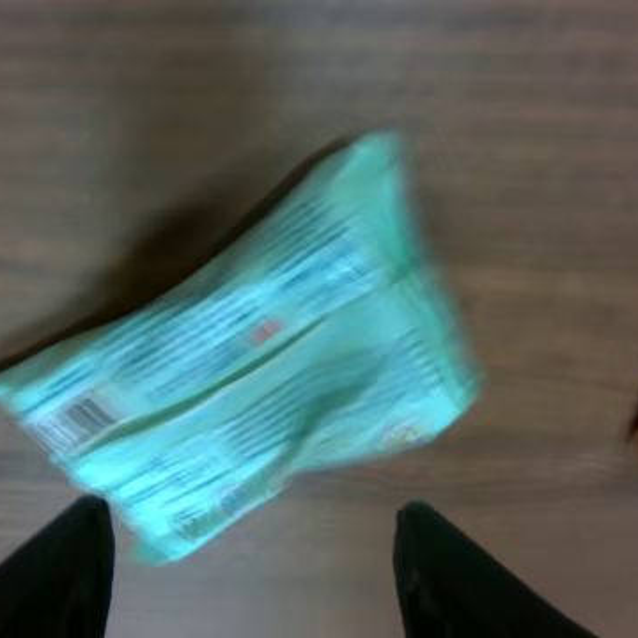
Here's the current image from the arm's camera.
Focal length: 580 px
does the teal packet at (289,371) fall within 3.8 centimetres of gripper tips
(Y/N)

N

